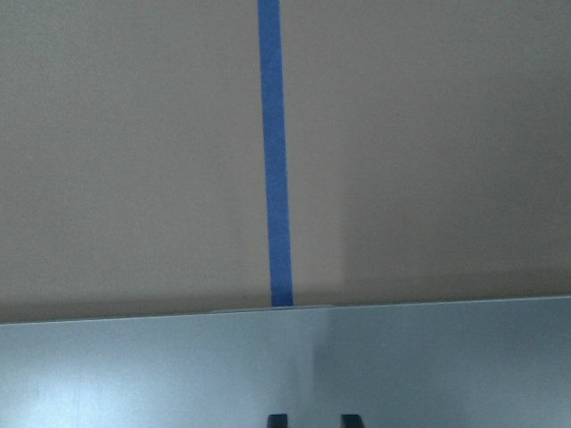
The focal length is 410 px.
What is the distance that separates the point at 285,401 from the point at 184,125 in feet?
0.44

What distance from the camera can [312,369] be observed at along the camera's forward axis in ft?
0.60

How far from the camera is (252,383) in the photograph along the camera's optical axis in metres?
0.18

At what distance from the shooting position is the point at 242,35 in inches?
7.56

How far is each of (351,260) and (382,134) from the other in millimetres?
60

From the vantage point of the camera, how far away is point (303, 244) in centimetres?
19.2

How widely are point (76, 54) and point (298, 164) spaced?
0.383ft

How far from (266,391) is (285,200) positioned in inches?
3.41

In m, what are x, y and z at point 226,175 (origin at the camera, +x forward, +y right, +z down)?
(0.193, -0.028, -0.019)

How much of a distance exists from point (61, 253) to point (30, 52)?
0.317ft

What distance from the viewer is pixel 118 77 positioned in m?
0.19

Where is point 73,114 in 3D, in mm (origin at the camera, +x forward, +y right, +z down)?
(195, -100, -48)

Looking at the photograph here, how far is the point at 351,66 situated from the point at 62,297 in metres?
0.17

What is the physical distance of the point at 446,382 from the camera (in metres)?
0.18

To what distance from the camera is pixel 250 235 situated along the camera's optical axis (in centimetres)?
19.3

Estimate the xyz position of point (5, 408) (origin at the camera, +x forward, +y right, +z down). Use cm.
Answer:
(18.7, -12.8, 8.8)

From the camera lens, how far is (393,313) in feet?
0.60

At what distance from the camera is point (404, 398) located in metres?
0.18
